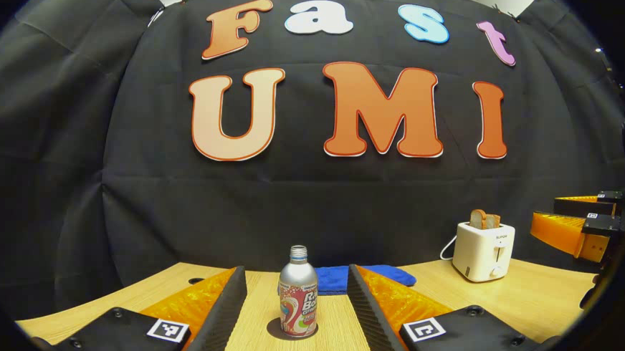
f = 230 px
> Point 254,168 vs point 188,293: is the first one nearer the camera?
no
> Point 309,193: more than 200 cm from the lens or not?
no
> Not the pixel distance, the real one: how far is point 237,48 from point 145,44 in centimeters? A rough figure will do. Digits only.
52
